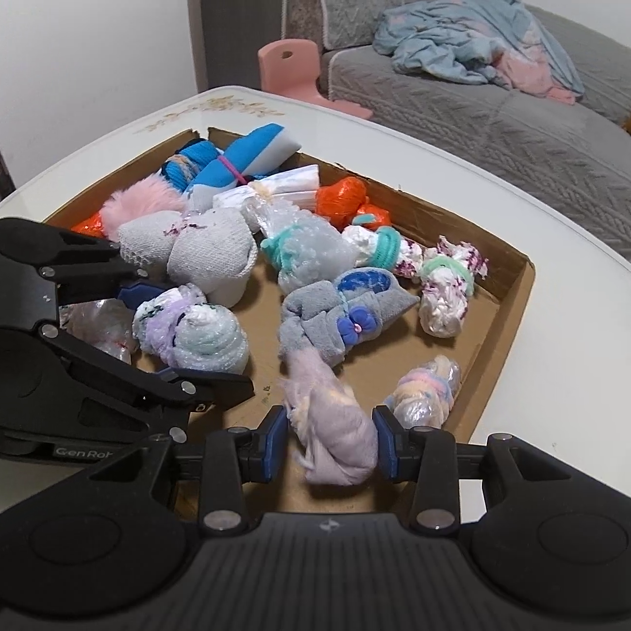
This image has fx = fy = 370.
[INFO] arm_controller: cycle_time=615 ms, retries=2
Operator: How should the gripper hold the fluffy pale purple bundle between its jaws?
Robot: Hold it with a light, even squeeze, since it looks soft and could be pulled apart.
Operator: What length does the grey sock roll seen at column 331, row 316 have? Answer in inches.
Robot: 2.6
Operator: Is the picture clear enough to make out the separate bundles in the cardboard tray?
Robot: Yes, the light is even and the image is sharp enough to tell most of the bundles apart.
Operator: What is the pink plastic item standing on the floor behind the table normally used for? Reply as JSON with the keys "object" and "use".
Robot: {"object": "small pink chair", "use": "sitting on"}
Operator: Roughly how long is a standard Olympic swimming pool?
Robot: 50 metres
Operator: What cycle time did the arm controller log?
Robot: The logged cycle time was 615 ms.
